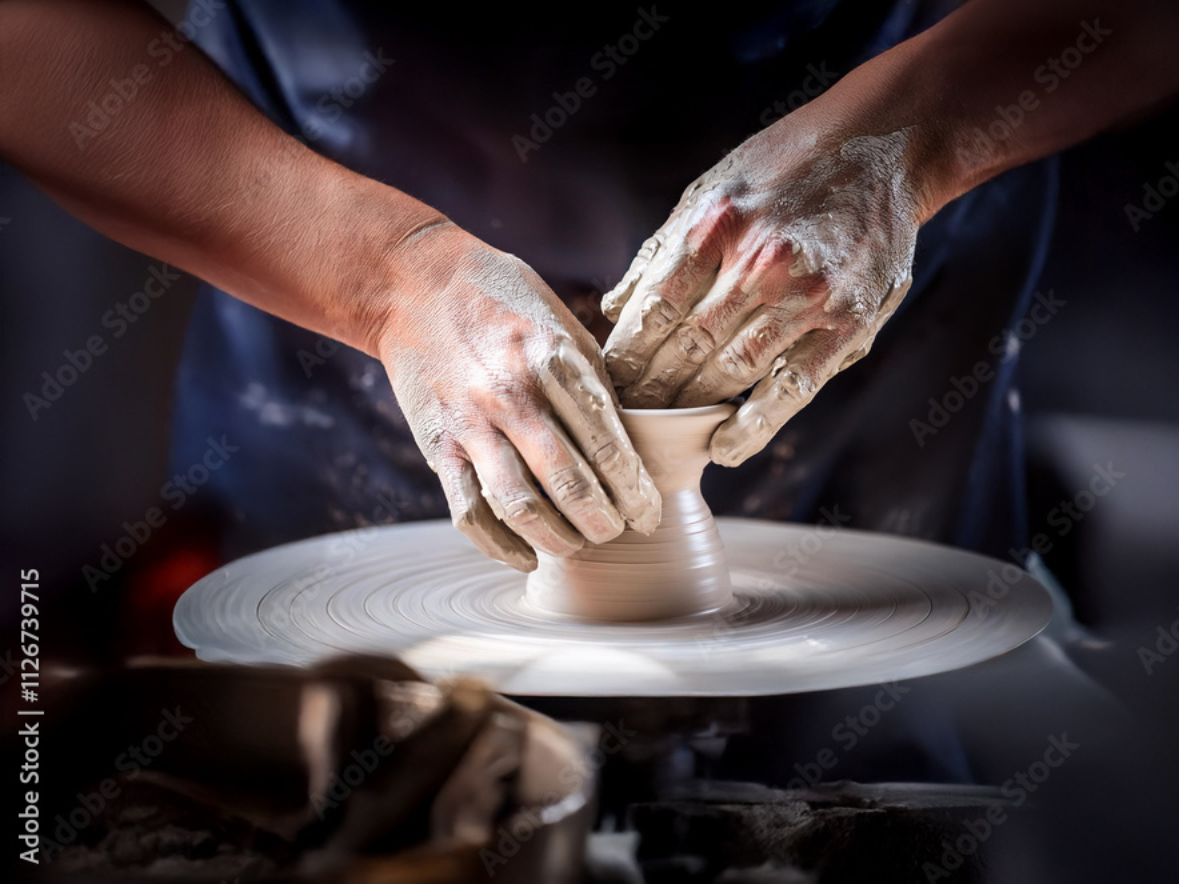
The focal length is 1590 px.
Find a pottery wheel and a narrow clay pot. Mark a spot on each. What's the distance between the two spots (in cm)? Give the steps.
Pottery wheel: pixel (535, 651), depth: about 70.6 cm
Narrow clay pot: pixel (660, 554), depth: about 75.8 cm
Offset in the image plane: about 6.7 cm
Depth offset = 75.8 - 70.6 = 5.2 cm
Total distance = sqrt(offset in the image plane^2 + depth offset^2) = sqrt(6.7^2 + 5.2^2) = 8.5 cm
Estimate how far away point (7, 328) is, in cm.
90.0
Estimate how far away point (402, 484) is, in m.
1.012
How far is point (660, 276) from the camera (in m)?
0.752
